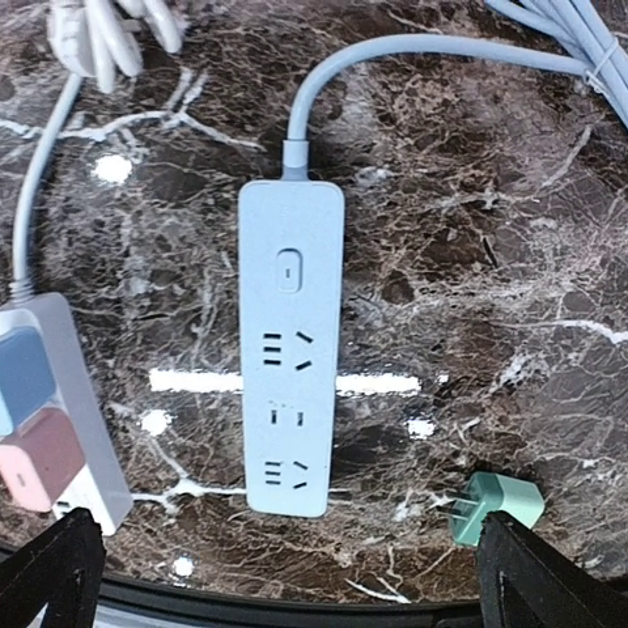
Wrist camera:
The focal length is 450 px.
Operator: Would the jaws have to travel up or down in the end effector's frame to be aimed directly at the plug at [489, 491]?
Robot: Down.
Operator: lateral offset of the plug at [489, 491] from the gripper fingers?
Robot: 0.109 metres to the right.
